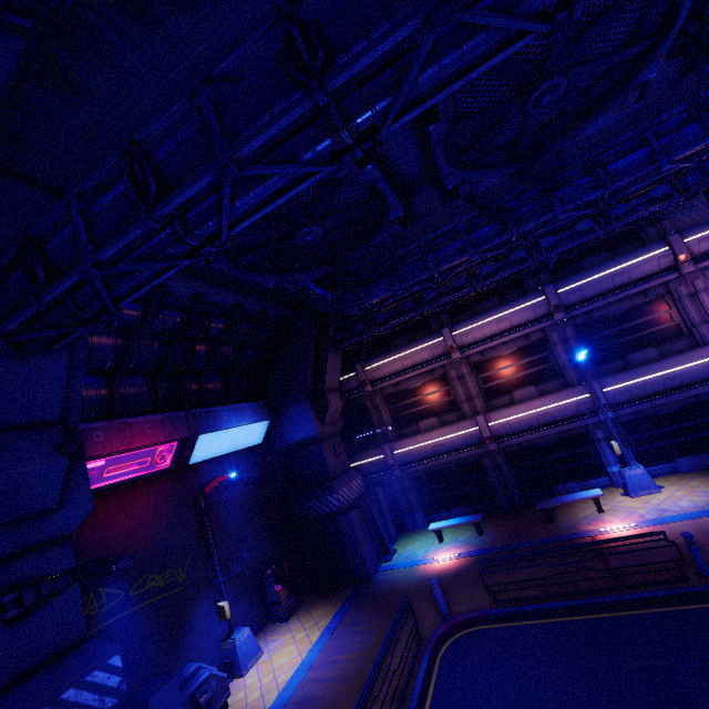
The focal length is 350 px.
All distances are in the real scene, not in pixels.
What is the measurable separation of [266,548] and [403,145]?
53.1ft

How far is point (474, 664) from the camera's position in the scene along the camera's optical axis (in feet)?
29.1

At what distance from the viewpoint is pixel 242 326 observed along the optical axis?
14.9 m

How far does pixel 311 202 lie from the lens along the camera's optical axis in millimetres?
9086

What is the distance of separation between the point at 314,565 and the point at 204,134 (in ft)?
55.8

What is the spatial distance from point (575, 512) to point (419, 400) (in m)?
8.43

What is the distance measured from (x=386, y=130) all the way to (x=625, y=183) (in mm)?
9274

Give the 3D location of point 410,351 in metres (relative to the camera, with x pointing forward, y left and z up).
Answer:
(18.58, -2.93, 0.15)

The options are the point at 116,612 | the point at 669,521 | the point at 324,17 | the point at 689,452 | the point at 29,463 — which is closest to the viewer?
the point at 324,17

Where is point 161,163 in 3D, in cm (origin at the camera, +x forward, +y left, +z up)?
(446, 243, 241)

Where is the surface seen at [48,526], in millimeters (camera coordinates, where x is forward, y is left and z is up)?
(6859, 5927, -3333)

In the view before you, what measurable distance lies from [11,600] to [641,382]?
789 inches

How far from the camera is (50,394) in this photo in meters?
6.86

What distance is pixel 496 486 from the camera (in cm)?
1747

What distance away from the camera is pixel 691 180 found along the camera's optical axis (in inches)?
496

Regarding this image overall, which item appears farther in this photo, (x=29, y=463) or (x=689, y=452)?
(x=689, y=452)

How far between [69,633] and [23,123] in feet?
29.8

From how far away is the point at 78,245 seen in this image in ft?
16.9

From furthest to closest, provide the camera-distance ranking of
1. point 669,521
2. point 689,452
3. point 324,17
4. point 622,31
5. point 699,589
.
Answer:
point 689,452 > point 669,521 > point 699,589 > point 622,31 > point 324,17

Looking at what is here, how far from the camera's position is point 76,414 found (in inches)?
310

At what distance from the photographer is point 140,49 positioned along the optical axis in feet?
17.5

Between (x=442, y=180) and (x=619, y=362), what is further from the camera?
(x=619, y=362)

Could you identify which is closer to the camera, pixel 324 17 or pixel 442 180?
pixel 324 17
